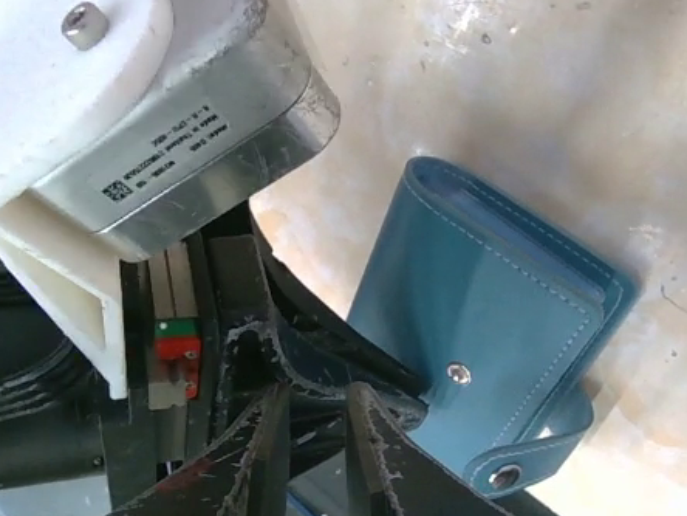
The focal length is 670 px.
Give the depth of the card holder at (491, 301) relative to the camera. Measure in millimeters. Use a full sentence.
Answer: The card holder at (491, 301) appears at a camera distance of 201 mm.
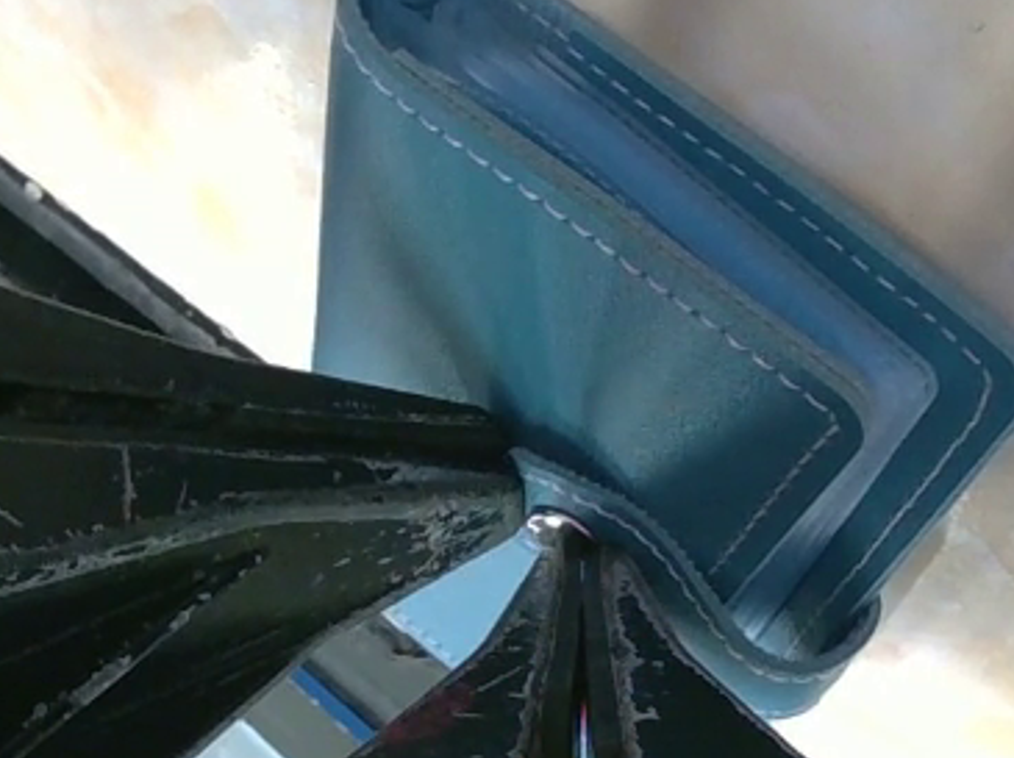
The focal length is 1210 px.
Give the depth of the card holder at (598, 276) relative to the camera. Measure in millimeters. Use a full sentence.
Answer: The card holder at (598, 276) appears at a camera distance of 121 mm.
